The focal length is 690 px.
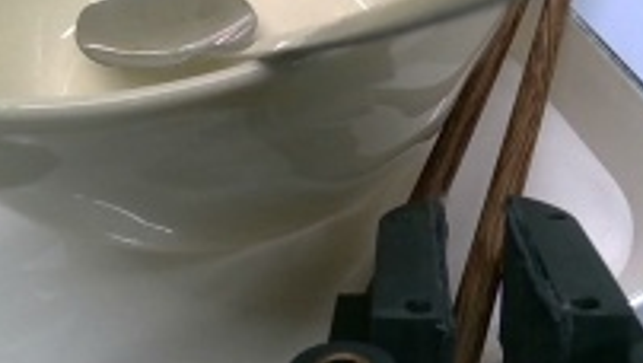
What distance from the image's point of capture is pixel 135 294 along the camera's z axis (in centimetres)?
13.5

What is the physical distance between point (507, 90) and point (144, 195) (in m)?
0.09

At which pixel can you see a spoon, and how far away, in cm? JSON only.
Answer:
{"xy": [186, 17], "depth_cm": 15.5}

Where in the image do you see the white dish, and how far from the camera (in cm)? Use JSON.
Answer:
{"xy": [612, 179], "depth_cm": 13.8}

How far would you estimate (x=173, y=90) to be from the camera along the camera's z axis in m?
0.07

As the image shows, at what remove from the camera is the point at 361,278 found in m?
0.13

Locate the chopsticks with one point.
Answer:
(504, 138)

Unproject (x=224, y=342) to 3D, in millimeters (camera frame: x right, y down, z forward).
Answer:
(-17, 29, 127)

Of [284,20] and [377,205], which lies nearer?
[377,205]

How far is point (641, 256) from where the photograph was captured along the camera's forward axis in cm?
12.3

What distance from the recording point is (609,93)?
13.7cm

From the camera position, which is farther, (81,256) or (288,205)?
(81,256)

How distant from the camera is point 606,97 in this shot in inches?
5.44

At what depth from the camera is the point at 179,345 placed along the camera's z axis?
0.13m

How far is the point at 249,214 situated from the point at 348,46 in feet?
0.14

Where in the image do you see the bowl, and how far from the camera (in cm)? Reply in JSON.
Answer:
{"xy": [144, 160], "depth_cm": 8.3}

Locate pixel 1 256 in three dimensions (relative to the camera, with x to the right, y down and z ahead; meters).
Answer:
(-0.063, 0.015, 0.144)

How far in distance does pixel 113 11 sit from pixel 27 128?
88mm

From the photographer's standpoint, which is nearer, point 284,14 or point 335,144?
point 335,144

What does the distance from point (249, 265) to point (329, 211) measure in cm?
3.4

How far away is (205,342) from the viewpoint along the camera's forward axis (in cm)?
12.8
